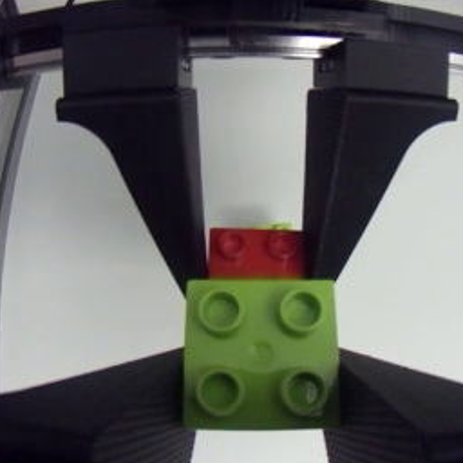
Q1. For my lab report, what is the width of the green brick at x=259, y=355? Report lengths in centimeters.
A1. 3.2

Q2. Which is nearer to us in this shot, the red brick at x=255, y=248 or the green brick at x=259, y=355?
A2. green brick

Q3. How long would a straight line from the green brick at x=259, y=355 to the red brick at x=255, y=248 be? Report lengths in centimeters.
A3. 5.5

